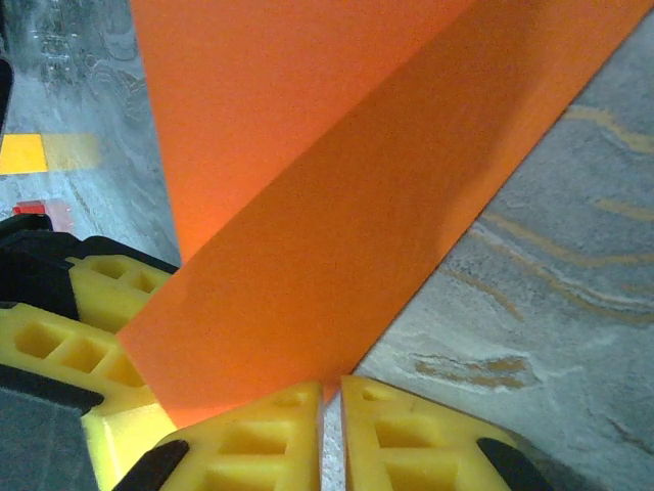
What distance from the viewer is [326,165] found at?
83mm

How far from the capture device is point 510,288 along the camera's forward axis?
0.06m

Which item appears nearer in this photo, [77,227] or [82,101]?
[82,101]

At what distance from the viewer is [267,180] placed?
0.327ft

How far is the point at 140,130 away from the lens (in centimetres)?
16.6

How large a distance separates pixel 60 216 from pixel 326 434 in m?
0.34

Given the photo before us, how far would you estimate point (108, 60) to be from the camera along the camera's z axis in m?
0.18

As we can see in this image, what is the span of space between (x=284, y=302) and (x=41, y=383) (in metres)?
0.06

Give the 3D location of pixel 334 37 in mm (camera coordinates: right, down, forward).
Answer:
(1, -41, 77)

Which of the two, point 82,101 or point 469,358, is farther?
point 82,101

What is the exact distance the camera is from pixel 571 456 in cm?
6.2

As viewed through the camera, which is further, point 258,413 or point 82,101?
point 82,101

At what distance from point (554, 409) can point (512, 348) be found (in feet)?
0.04

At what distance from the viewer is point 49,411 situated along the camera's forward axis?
86 mm

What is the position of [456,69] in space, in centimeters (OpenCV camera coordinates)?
(2.0, -2.7, 6.1)

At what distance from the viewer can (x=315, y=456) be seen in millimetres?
66

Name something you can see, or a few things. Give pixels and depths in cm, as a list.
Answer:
- paper (337, 205): 8.2 cm
